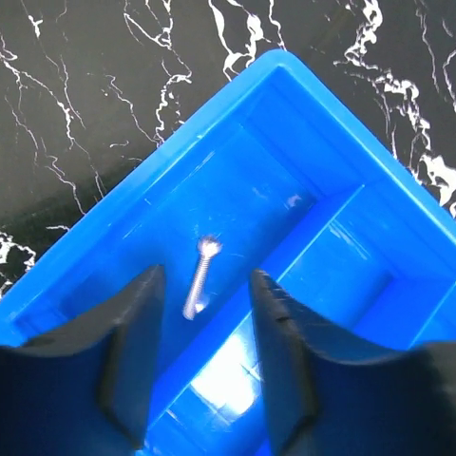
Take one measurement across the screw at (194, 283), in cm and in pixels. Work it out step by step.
Real span ≈ 5.4 cm
Endpoints: (183, 313), (213, 237)
Span in the image = √((213 - 183)² + (313 - 237)²) = 82 px
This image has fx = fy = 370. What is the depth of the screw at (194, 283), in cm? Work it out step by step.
Distance from the camera = focal length × real span / span in the image = 370 × 5.4 / 82 = 24.4 cm
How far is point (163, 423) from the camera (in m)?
0.211
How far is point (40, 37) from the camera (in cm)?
25.5
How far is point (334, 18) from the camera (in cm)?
29.9
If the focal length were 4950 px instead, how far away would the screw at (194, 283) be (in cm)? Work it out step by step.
Distance from the camera = focal length × real span / span in the image = 4950 × 5.4 / 82 = 326.0 cm
